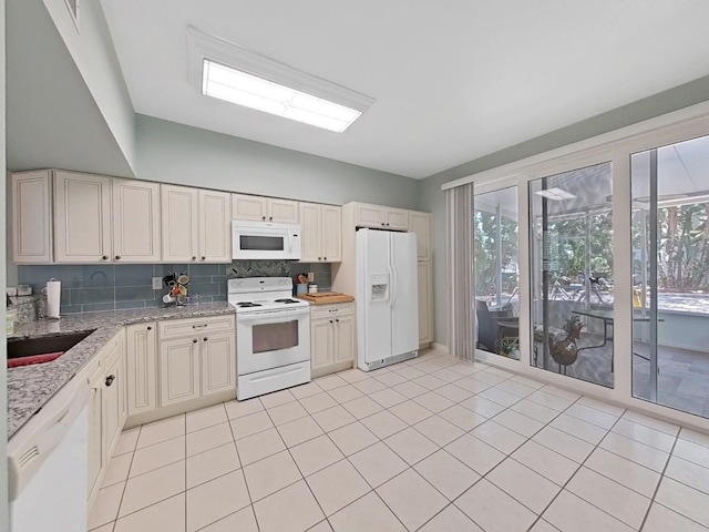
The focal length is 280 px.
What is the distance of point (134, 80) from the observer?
210 centimetres

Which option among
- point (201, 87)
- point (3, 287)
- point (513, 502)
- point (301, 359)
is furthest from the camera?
point (301, 359)

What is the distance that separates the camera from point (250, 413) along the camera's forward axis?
97.9 inches

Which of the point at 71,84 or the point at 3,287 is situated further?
the point at 71,84

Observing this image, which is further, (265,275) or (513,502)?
(265,275)

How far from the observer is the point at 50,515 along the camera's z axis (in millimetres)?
796

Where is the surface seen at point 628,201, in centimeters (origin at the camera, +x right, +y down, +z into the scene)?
(240, -57, 249)

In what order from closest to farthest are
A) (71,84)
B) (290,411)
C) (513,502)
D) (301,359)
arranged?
(71,84) → (513,502) → (290,411) → (301,359)

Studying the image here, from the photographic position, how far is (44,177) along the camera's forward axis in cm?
215

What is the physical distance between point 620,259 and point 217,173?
3.92m

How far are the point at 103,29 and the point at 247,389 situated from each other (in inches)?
108

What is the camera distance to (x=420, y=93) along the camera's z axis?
2.29 meters

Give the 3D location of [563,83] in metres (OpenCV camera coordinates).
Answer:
(1.59, -1.39, 2.17)

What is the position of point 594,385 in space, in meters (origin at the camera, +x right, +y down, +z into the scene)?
(2.32, 1.15, 2.74)

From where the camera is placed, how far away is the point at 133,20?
160cm

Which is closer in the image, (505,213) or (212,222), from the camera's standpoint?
(212,222)

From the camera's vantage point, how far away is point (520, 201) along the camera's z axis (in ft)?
10.7

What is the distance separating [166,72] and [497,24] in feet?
7.20

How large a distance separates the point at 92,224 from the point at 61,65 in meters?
1.63

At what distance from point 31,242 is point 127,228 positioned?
0.59 m

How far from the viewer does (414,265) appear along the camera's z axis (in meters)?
3.81

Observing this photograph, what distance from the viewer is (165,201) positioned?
2.61m

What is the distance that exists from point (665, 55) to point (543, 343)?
8.49ft
